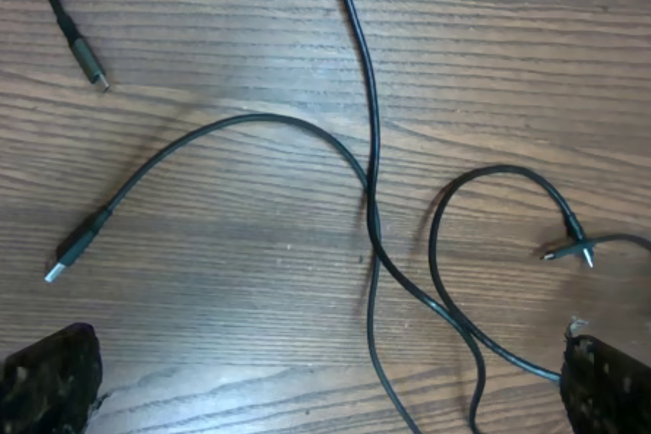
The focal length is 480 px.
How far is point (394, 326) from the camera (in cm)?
31.8
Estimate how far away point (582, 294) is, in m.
0.35
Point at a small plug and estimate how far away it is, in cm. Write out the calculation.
Position in the image: (78, 241)
Edge pixels: (48, 271), (109, 210)
Apparent size = √((109 - 48)² + (271 - 210)²) = 86 px
Actual size ≈ 4.5 cm
Distance = focal length · actual size / apparent size = 480 · 4.5 / 86 = 25.1 cm
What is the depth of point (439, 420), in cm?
33.6
